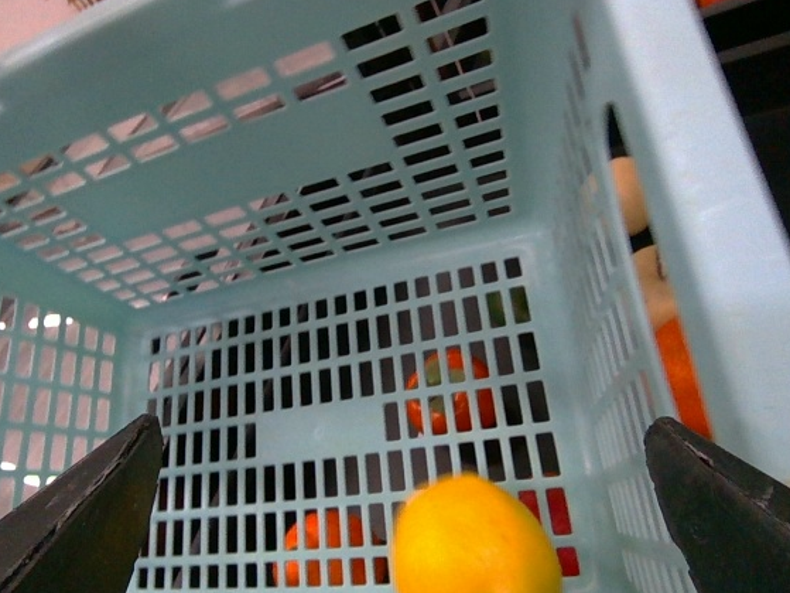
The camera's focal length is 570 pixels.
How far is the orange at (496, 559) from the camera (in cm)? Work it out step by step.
Real size ≈ 7.2 cm
Opposite edges: (392, 559), (557, 559)
Size in pixels = 557 − 392 = 165 px
Distance = focal length × real size ÷ size in pixels = 570 × 7.2 ÷ 165 = 24.9 cm
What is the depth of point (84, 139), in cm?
25.7
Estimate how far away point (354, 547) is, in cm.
33.1
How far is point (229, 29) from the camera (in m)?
0.212
